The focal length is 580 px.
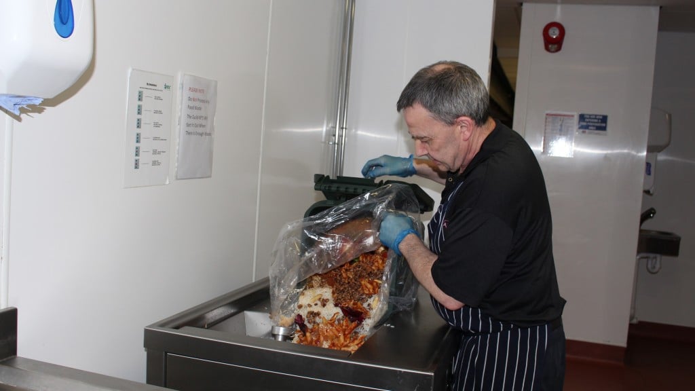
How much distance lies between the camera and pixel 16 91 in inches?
34.5

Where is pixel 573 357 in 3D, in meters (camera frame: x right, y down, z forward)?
(1.66, 1.19, 4.23)

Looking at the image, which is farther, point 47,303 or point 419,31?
point 419,31

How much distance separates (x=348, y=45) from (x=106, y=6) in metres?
1.45

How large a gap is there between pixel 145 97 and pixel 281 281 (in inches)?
22.6

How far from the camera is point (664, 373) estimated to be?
161 inches

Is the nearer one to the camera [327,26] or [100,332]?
[100,332]

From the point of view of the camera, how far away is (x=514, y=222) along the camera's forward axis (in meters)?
1.37

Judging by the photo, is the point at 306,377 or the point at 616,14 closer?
the point at 306,377

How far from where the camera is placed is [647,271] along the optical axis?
4961 mm

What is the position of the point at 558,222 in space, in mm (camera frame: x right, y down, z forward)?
(1543, 196, 4211)

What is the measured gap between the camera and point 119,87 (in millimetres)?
1188

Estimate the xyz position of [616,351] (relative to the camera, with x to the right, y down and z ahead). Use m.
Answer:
(1.94, 1.13, 4.16)

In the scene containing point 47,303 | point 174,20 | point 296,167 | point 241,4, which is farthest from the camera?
point 296,167

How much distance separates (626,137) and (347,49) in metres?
2.55

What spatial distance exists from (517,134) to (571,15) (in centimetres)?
296

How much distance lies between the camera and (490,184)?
4.38ft

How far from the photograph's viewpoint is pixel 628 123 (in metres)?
4.06

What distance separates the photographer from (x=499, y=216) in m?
1.32

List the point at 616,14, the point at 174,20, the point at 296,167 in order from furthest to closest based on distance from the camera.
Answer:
the point at 616,14, the point at 296,167, the point at 174,20

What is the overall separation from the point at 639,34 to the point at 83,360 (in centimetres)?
412

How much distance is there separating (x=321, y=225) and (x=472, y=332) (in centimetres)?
51

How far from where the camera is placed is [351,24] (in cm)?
247
